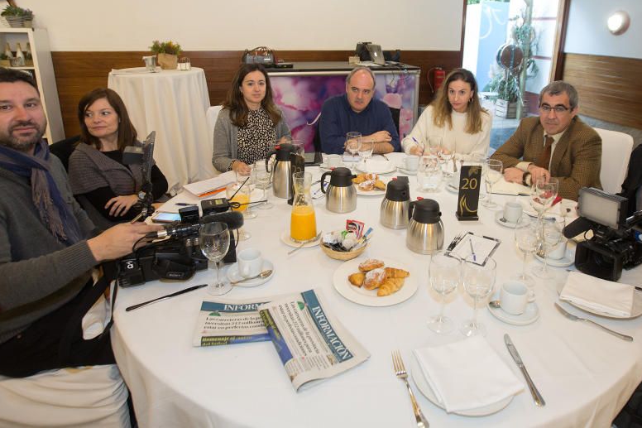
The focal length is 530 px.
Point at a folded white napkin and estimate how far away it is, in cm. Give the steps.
Location: (467, 374)
Endpoints: (415, 357), (523, 388)
Apparent size = √((523 - 415)² + (388 - 357)²) = 112 px
Real size ≈ 19.9 cm
Distance from the camera = focal length · real size / apparent size = 530 · 19.9 / 112 = 94.2 cm
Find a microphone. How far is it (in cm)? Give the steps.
Location: (194, 228)
Endpoints: (145, 236), (241, 216)
Apparent size = √((241 - 145)² + (236 - 216)²) = 98 px
Real size ≈ 25.2 cm
Distance from the camera = focal length · real size / apparent size = 530 · 25.2 / 98 = 136.3 cm
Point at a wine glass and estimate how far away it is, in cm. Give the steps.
Location: (443, 286)
Endpoints: (440, 333), (446, 251)
Apparent size = √((446 - 440)² + (333 - 251)²) = 82 px
Real size ≈ 17.0 cm
Distance from the camera = focal length · real size / apparent size = 530 · 17.0 / 82 = 109.9 cm
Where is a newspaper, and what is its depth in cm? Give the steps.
Location: (309, 339)
Endpoints: (269, 302), (345, 370)
Apparent size = √((345 - 269)² + (370 - 302)²) = 102 px
Real size ≈ 19.9 cm
Distance from the camera = focal length · real size / apparent size = 530 · 19.9 / 102 = 103.4 cm
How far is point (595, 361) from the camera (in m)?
1.01
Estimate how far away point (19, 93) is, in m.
1.36
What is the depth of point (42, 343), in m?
1.25
